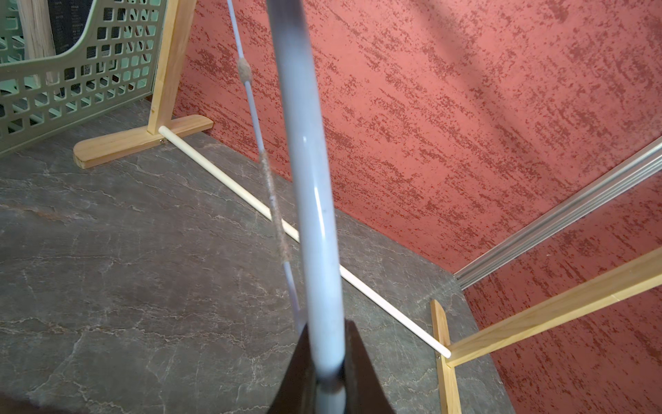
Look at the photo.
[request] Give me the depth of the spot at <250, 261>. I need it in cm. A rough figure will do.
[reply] 32 centimetres
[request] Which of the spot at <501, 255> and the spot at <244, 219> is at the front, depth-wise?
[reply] the spot at <244, 219>
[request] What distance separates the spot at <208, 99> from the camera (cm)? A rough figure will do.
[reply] 44 centimetres
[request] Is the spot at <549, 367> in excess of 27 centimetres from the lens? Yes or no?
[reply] yes
